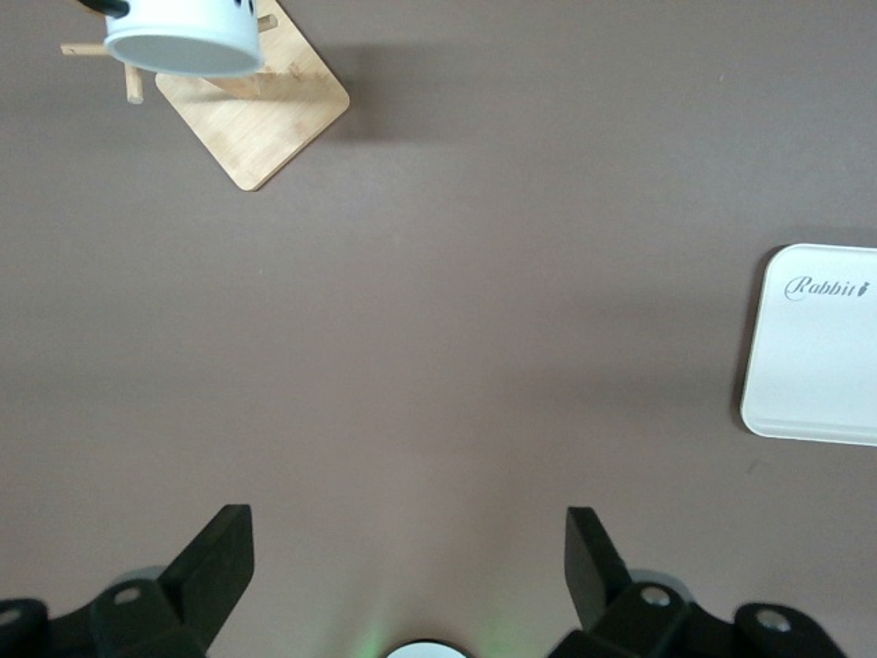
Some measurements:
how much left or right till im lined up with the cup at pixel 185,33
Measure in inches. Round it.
Best guess: 6 in to the left.

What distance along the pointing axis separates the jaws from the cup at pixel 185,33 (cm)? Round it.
Approximately 16 cm.

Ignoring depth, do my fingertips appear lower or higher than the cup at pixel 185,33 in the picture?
In the picture, the fingertips appear lower than the cup at pixel 185,33.

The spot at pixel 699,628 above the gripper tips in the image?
No.

